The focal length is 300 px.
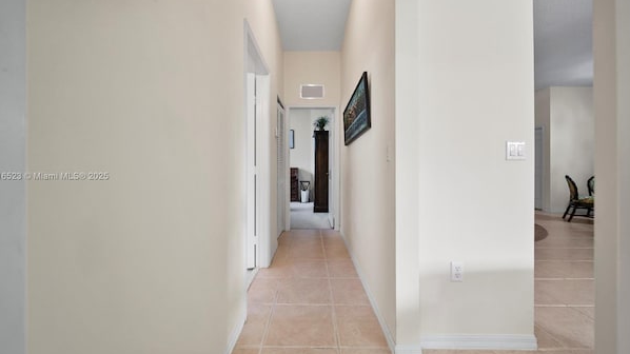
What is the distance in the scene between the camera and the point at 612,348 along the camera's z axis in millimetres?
767

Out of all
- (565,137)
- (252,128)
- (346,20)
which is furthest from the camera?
(565,137)

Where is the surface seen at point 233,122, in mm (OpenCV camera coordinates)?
(-485, -322, 1793)

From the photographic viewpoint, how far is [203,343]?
1.30m

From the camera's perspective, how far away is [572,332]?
1.94 metres

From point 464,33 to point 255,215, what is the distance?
7.88 ft

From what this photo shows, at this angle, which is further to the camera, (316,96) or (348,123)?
(316,96)

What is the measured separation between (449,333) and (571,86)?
7.82 metres

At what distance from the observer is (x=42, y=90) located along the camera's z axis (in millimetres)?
619

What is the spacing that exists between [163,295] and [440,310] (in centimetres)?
151

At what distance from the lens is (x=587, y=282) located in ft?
9.11

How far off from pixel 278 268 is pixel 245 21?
89.2 inches

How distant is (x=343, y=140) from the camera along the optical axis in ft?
14.5

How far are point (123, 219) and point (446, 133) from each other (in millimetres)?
1647

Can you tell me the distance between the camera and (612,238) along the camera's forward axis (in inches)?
30.3

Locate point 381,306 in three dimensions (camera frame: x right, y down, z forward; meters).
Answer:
(0.43, 0.84, 1.99)

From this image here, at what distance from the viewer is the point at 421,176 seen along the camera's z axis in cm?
178

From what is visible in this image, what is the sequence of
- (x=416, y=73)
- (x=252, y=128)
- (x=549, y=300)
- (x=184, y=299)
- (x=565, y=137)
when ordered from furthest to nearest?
(x=565, y=137) > (x=252, y=128) > (x=549, y=300) > (x=416, y=73) > (x=184, y=299)

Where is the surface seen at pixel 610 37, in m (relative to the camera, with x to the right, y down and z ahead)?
(0.73, -0.35, 0.76)

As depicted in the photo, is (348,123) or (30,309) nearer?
(30,309)

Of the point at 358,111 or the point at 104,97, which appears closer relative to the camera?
the point at 104,97

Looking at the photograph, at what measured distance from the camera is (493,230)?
178 cm

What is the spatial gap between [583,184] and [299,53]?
707 cm
